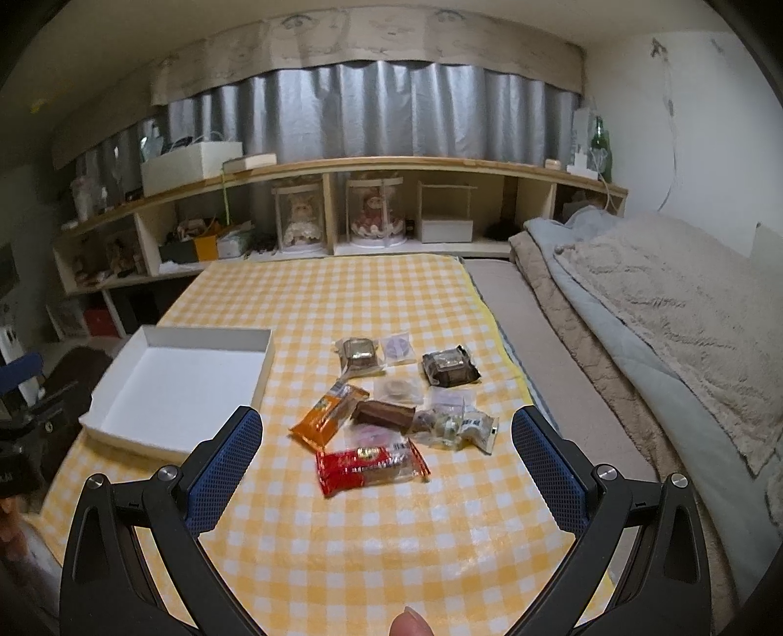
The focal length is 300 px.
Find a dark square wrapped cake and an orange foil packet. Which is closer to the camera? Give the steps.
Dark square wrapped cake: at (450, 367), depth ~ 47.5 cm
Orange foil packet: at (329, 415), depth ~ 40.2 cm
Depths: 40.2 < 47.5
Closer to the camera: orange foil packet
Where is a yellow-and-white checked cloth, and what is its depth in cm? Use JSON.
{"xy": [392, 294], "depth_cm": 70.3}
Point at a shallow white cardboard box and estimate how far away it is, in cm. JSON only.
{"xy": [267, 365], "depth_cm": 48.5}
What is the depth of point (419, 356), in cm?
54.3
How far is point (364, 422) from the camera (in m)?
0.413
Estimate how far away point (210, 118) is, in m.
0.847
